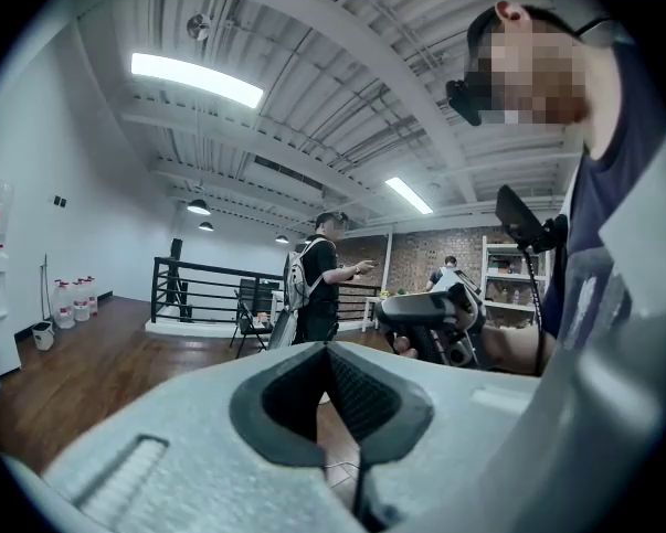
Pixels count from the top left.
Am I right that pixel (209,179) is closer to the camera than pixel (421,156), or not? True or false? -> false
distance camera pixel (339,142)
Answer in feet. -> about 6.9 feet
Ranking pixel (188,208) and pixel (246,264) by distance from the camera, which comes out farther? -> pixel (246,264)
